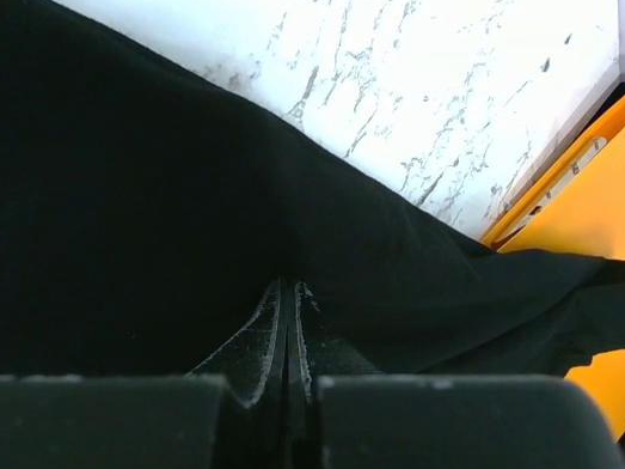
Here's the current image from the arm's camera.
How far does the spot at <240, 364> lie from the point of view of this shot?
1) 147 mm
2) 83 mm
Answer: 2)
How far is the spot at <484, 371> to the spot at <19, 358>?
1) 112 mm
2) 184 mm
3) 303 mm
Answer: 2)
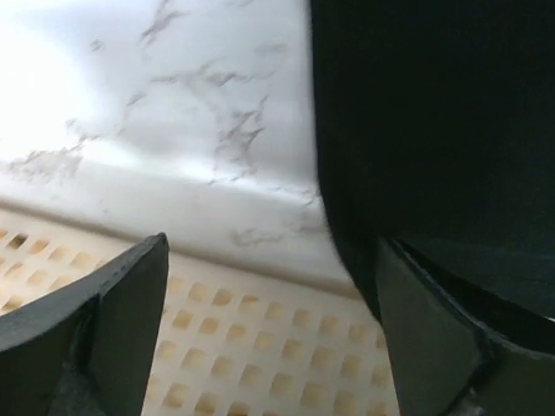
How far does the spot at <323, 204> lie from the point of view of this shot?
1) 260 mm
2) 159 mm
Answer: 2)
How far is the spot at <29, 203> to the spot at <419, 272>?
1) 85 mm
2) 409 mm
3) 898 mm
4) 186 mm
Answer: 4)
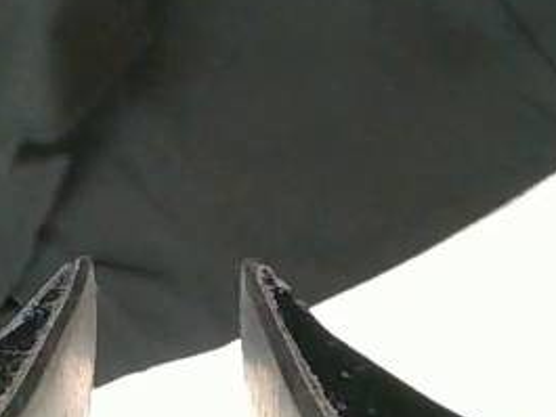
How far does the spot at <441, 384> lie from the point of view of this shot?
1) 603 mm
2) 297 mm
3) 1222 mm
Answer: 2)
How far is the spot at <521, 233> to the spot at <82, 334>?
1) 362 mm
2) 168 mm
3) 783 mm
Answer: 2)
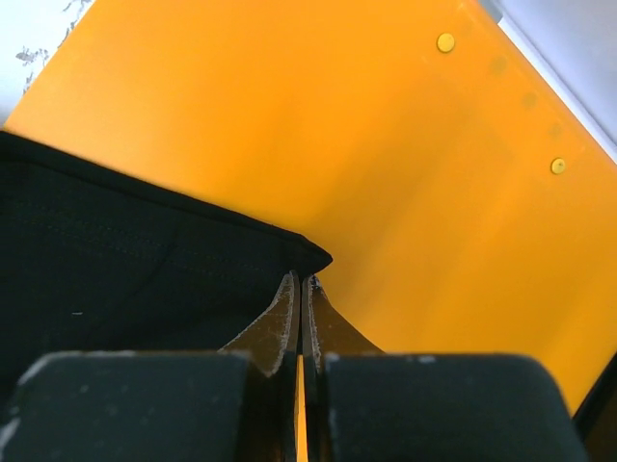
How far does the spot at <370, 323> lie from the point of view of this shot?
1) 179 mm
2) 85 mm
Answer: 1)
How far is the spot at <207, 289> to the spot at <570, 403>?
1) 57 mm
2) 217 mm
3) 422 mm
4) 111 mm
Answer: 2)
